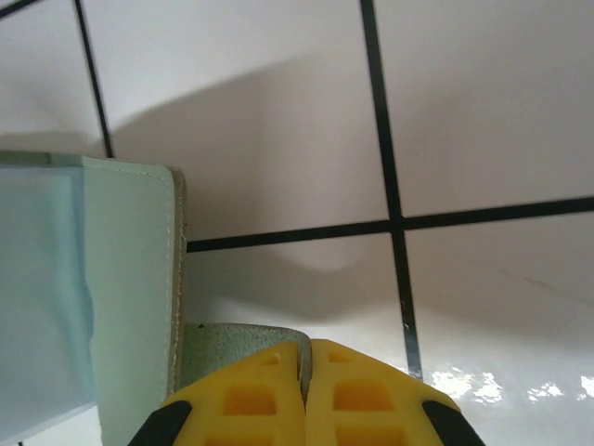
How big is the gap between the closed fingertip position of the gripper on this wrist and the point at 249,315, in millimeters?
39

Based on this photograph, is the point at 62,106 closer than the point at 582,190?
No

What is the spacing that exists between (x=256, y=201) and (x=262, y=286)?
2.9 cm

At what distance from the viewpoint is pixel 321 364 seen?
7.7cm

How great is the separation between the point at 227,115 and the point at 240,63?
0.02m

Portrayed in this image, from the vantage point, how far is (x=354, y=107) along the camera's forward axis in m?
0.10

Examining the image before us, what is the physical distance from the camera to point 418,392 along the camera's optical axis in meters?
0.07

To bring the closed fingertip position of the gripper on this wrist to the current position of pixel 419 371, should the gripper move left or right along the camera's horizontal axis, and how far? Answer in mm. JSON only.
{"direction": "right", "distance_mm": 35}

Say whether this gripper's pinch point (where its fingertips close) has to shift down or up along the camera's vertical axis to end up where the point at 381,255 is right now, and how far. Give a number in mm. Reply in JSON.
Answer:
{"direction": "up", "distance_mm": 26}

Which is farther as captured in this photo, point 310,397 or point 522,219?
point 522,219

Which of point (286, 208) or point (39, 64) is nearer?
point (286, 208)

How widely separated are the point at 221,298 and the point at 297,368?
61 millimetres

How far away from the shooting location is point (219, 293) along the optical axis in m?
0.13

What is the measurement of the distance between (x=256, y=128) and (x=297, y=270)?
0.153 ft

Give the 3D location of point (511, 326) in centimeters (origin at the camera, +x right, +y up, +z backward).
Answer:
(5.9, -2.7, -9.9)

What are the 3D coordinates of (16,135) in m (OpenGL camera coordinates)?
(-0.117, 0.038, -0.151)

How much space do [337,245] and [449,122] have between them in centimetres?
4.6

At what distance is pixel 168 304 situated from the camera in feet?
0.30

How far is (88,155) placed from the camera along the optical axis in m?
0.13

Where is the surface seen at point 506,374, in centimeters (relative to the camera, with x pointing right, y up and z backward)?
(5.9, -4.1, -10.1)

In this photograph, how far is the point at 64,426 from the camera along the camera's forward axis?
173 mm

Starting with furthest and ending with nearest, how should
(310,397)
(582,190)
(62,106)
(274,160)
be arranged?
(62,106), (274,160), (582,190), (310,397)

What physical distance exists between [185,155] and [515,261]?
0.10 meters

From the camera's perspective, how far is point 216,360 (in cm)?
10.2

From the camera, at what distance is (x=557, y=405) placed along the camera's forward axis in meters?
0.10

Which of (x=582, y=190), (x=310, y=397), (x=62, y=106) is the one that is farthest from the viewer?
(x=62, y=106)

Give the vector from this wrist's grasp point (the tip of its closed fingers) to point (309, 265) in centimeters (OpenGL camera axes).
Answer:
(0.2, 2.2, -2.3)
